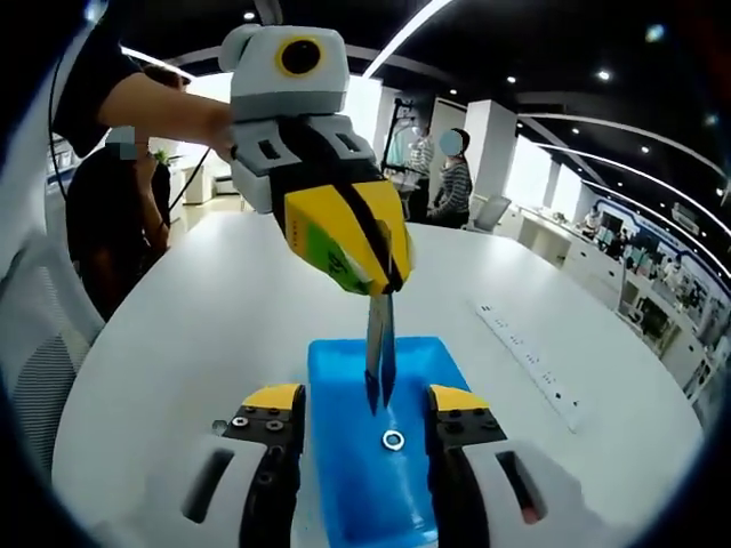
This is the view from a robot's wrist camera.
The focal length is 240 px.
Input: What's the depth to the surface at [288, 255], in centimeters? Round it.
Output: 44
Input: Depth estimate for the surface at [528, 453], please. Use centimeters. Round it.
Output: 4
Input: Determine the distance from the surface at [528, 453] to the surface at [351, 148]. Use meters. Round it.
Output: 0.16
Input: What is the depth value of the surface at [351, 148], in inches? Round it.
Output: 5
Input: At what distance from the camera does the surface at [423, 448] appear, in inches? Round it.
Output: 6
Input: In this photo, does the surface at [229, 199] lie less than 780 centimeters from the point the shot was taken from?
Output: yes
